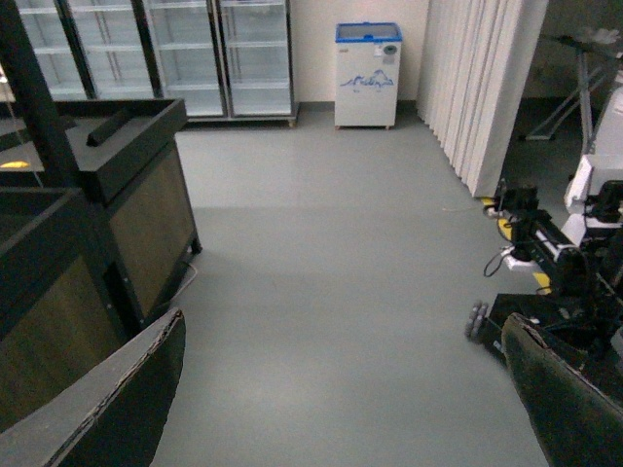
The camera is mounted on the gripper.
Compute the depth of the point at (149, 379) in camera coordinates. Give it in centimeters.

Roughly 8.1 cm

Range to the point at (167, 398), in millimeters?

Roughly 89 mm

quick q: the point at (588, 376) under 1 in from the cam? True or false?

False

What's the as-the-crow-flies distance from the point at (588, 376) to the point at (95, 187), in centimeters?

Roughly 108.8 cm

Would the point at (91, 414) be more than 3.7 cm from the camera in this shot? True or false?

True

